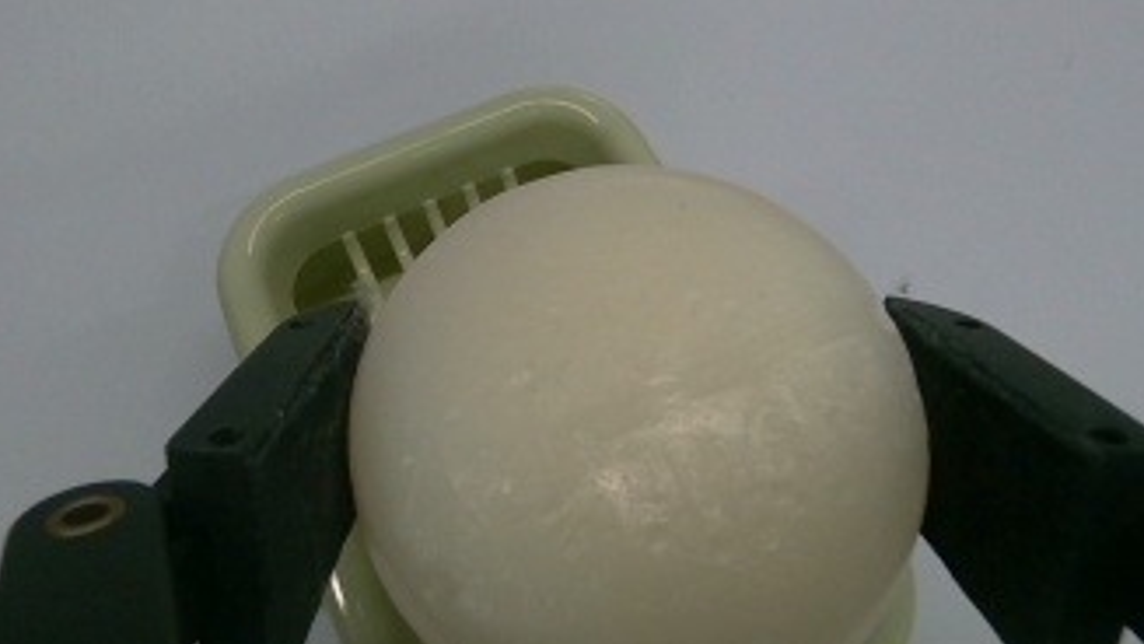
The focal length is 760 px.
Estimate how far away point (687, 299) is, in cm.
7.8
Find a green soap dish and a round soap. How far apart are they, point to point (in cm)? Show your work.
Green soap dish: pixel (327, 236), depth ≈ 14.8 cm
Round soap: pixel (641, 453), depth ≈ 7.1 cm
Offset in the image plane ≈ 5.8 cm
Depth offset = 14.8 - 7.1 = 7.7 cm
Total distance = √(offset in the image plane² + depth offset²) = √(5.8² + 7.7²) = 9.6 cm
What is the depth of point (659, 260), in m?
0.080
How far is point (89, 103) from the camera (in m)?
0.188
